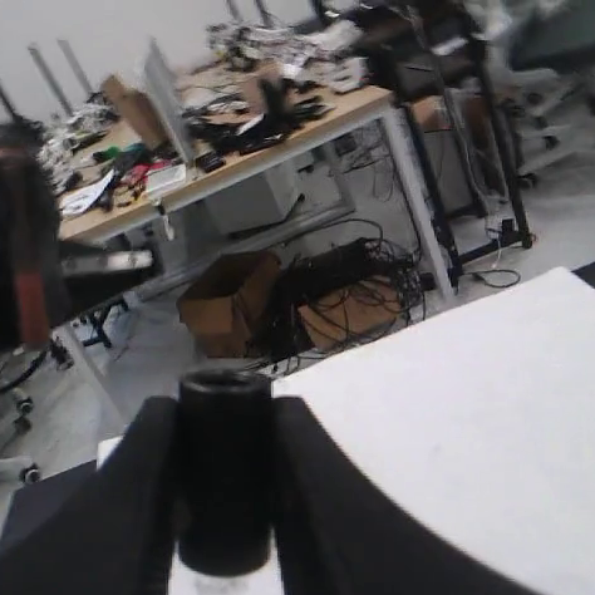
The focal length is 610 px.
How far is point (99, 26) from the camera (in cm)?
410.7
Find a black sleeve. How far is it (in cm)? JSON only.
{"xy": [224, 482], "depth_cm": 10.6}
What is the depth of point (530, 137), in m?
2.751
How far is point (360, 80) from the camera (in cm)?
184.1
